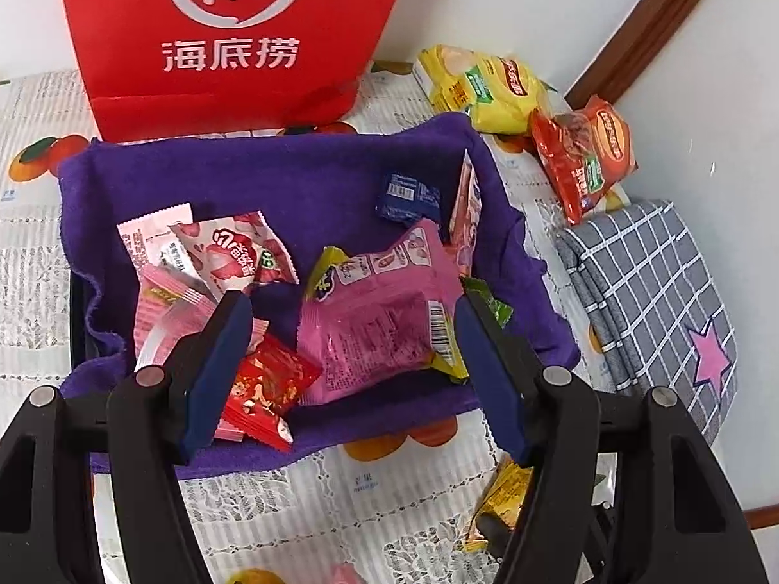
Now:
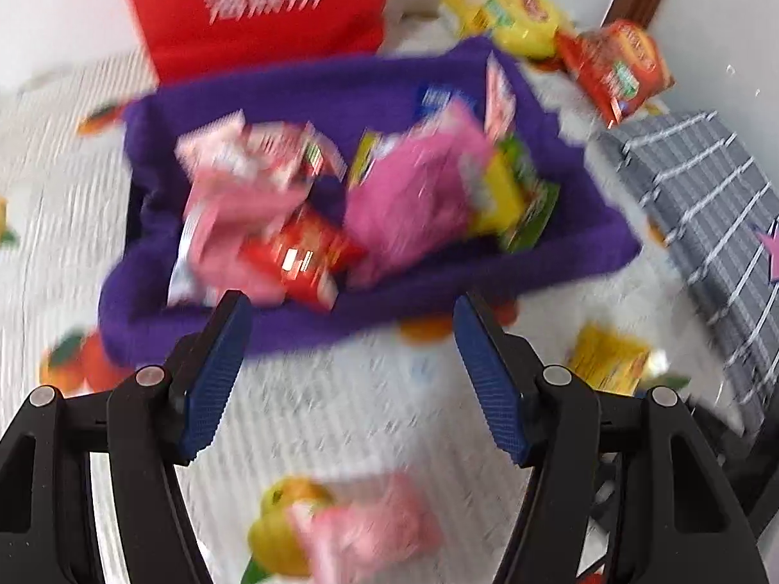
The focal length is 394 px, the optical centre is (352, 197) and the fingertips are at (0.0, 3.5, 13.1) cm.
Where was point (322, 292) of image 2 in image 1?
[280, 433]
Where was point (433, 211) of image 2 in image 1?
[394, 347]
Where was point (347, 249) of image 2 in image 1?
[302, 379]
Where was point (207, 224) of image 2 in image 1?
[157, 348]
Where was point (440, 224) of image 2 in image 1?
[399, 359]
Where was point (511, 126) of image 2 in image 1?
[477, 230]
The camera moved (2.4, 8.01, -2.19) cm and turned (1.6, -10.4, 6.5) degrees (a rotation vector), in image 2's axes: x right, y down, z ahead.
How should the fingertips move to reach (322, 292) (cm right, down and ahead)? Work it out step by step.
Same point in image 1: (280, 433)
Lens distortion: too large to triangulate
Depth ≈ 19.7 cm
Right of the camera = (x − centre x) × depth / focal length = (322 − 352) × 19.7 / 394 = -1.5 cm
Down from the camera = (y − centre y) × depth / focal length = (292 − 197) × 19.7 / 394 = 4.8 cm
Offset = (right, down, depth) − fingertips = (-1.5, 4.8, 19.7) − (0.0, 3.5, 13.1) = (-1.5, 1.3, 6.6) cm
Between the fingers? no
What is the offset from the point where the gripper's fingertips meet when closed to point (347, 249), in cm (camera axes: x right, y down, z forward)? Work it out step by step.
Same point in image 1: (302, 379)
Lens distortion: too large to triangulate
Depth ≈ 22.7 cm
Right of the camera = (x − centre x) × depth / focal length = (347 − 352) × 22.7 / 394 = -0.3 cm
Down from the camera = (y − centre y) × depth / focal length = (249 − 197) × 22.7 / 394 = 3.0 cm
Offset = (right, down, depth) − fingertips = (-0.3, 3.0, 22.7) − (0.0, 3.5, 13.1) = (-0.3, -0.5, 9.6) cm
Between the fingers? no
